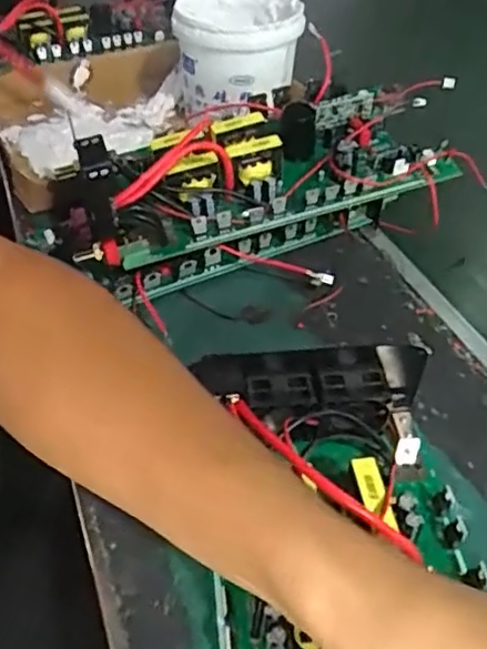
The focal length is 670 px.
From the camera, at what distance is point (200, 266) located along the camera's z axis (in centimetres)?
50.4

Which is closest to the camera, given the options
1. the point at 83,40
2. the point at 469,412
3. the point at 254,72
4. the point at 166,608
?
the point at 166,608

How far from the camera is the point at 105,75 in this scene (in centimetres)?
75.4

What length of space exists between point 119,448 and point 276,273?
266 millimetres

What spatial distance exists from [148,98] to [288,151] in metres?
0.27

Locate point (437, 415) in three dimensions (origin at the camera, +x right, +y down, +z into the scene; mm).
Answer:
(119, 55, 430)

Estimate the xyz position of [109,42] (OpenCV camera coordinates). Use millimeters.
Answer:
(-169, -355, 812)

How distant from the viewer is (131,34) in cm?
81.5

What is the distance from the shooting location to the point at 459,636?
0.718 feet

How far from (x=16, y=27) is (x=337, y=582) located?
2.625 ft

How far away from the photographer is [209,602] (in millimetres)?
346

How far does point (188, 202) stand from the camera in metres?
0.47

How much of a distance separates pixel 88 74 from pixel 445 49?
2.388 feet

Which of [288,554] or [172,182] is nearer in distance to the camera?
[288,554]

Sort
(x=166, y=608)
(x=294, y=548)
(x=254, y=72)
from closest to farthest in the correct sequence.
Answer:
(x=294, y=548) → (x=166, y=608) → (x=254, y=72)

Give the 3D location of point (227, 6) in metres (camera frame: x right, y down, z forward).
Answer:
(-0.015, -0.325, 0.658)

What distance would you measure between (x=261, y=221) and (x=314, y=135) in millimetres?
89

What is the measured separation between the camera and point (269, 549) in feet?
0.81

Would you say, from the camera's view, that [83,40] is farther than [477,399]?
Yes

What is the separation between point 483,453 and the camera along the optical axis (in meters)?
0.41

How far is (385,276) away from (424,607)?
0.33m

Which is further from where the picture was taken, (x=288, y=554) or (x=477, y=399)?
(x=477, y=399)

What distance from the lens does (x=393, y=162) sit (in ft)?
1.65
